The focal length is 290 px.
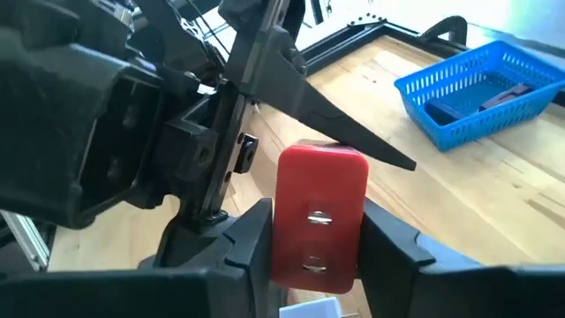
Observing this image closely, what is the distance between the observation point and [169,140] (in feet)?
0.365

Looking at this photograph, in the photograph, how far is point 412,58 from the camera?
48.9 cm

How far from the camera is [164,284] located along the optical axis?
3.5 cm

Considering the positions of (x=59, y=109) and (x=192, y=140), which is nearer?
(x=59, y=109)

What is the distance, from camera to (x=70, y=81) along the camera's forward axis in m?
0.075

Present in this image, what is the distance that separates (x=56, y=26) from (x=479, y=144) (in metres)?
0.396

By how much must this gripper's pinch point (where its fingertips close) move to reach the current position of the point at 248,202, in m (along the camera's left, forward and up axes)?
(0.064, 0.277, -0.041)

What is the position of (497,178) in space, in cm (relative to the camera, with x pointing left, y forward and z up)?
(-22.7, 30.9, -2.2)

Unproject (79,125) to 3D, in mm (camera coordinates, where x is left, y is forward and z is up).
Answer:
(58, 79, 9)

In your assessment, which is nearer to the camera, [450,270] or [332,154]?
[450,270]

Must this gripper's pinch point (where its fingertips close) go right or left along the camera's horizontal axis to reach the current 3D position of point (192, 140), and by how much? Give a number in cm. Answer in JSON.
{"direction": "left", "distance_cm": 4.8}

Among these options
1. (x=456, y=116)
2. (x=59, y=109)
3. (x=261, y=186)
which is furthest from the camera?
(x=261, y=186)

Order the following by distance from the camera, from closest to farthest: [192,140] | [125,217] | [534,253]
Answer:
1. [192,140]
2. [534,253]
3. [125,217]

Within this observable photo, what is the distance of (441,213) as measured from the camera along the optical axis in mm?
302

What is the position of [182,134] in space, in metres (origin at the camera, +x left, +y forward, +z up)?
(0.041, 0.111, 0.009)

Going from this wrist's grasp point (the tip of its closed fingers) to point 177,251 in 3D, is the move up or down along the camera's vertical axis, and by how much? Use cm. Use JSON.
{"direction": "down", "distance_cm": 2.1}

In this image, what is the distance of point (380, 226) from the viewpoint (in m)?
0.079

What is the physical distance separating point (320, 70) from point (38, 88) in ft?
1.686

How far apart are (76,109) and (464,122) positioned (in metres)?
0.350

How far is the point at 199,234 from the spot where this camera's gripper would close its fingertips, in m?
0.052

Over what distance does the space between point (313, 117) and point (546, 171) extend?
32.5cm

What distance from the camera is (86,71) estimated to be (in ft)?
0.259

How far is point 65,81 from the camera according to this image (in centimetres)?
7.5

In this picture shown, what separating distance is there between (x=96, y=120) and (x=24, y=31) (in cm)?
2.5

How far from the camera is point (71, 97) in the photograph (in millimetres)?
77

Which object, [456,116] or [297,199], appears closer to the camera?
[297,199]

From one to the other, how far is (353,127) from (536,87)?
36.3cm
